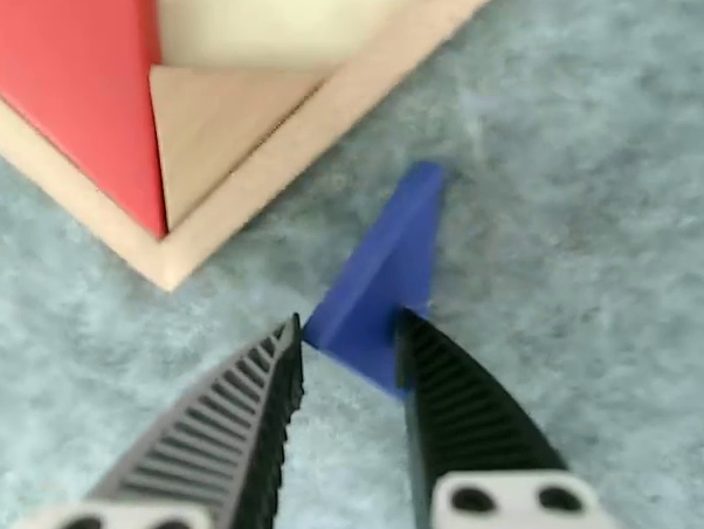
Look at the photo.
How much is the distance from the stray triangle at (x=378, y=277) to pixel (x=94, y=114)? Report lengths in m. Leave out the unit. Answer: 0.067
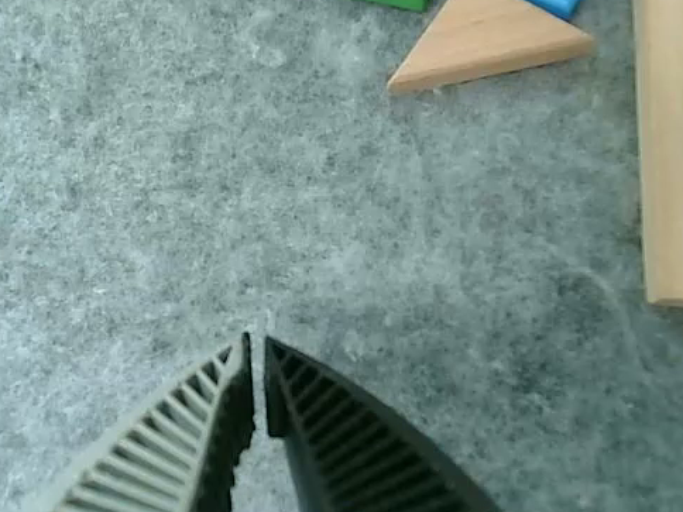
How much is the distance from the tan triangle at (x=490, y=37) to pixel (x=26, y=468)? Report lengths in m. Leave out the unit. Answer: 0.093
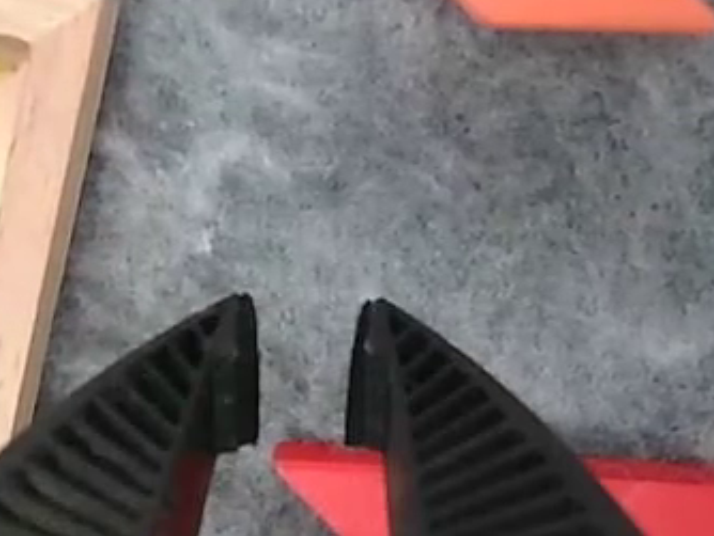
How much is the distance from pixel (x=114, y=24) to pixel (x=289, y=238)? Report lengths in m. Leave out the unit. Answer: 0.044
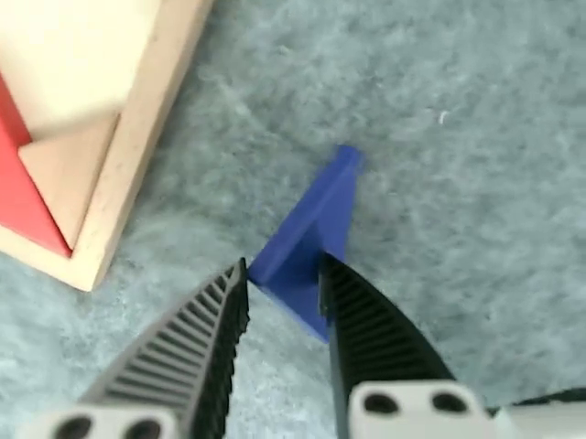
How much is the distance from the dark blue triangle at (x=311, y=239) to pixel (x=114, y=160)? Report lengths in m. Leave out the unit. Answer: 0.060
